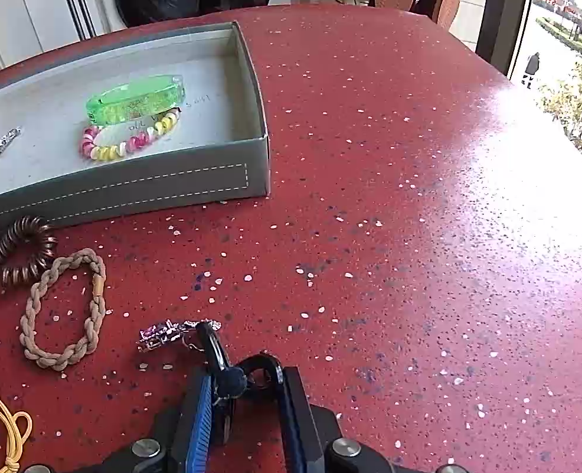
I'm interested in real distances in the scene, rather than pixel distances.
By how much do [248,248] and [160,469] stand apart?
113 mm

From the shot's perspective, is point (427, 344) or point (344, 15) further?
point (344, 15)

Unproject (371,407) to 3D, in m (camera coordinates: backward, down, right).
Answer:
(-0.122, 0.062, 0.032)

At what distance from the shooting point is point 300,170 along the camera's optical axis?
0.672ft

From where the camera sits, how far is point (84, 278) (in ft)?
0.510

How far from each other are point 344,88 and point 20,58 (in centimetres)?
111.7

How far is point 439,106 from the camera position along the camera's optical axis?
0.873 ft

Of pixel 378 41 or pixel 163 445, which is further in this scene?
pixel 378 41

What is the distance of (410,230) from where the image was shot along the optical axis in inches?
7.02

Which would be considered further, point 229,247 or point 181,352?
point 229,247

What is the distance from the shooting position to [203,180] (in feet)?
0.568

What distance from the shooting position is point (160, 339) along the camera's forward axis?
0.128m

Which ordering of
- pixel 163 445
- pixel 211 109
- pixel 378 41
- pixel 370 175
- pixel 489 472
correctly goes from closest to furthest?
1. pixel 163 445
2. pixel 489 472
3. pixel 370 175
4. pixel 211 109
5. pixel 378 41

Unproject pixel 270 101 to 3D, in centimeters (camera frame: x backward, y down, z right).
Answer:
(-25.8, -10.1, -1.3)

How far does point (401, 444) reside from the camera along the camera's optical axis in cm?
11.3

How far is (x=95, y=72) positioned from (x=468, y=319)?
0.363 meters

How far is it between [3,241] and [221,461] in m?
0.163

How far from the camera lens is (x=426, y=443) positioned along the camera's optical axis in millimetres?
113

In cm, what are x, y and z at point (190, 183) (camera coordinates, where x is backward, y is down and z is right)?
(-17.3, -2.7, -4.9)

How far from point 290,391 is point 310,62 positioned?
0.294m

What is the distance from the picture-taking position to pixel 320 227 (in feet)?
0.583

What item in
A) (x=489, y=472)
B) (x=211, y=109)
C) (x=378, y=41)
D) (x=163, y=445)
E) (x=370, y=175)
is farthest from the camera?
(x=378, y=41)

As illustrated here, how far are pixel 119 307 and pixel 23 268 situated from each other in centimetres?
6.0
